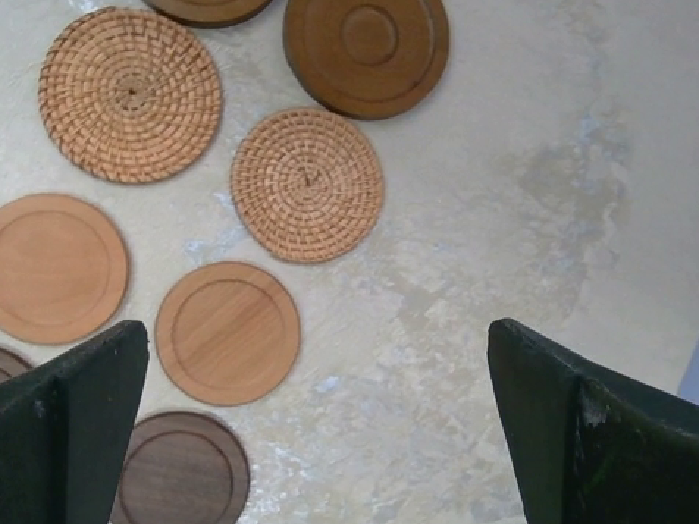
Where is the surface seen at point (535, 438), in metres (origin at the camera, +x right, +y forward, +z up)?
(0.038, 0.119, -0.036)

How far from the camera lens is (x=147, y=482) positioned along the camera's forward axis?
0.35 m

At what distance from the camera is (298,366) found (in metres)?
0.37

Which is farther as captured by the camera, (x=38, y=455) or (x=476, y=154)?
(x=476, y=154)

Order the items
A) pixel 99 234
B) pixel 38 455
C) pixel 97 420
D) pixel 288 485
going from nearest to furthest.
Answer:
pixel 38 455 → pixel 97 420 → pixel 99 234 → pixel 288 485

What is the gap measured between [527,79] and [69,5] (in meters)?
0.30

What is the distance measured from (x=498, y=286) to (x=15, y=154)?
322mm

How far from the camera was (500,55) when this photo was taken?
405mm

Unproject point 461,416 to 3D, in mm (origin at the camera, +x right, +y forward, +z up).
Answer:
(77, 400, -106)

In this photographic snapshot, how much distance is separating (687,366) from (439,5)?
32.0 cm

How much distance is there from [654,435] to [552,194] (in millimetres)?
360

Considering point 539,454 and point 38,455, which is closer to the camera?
point 38,455

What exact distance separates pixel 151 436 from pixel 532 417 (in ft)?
0.95

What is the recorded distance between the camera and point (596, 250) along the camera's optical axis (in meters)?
0.42

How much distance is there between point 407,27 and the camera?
0.38 meters

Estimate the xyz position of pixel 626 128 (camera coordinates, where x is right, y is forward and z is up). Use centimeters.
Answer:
(20.1, 42.8, 9.7)

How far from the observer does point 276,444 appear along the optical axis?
0.37 m

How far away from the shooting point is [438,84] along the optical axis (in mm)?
395

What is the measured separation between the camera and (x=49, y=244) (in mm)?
335

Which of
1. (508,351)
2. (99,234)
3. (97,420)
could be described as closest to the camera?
(97,420)

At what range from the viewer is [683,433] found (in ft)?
0.25

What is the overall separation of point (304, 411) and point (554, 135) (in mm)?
259

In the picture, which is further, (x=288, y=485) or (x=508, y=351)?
(x=288, y=485)
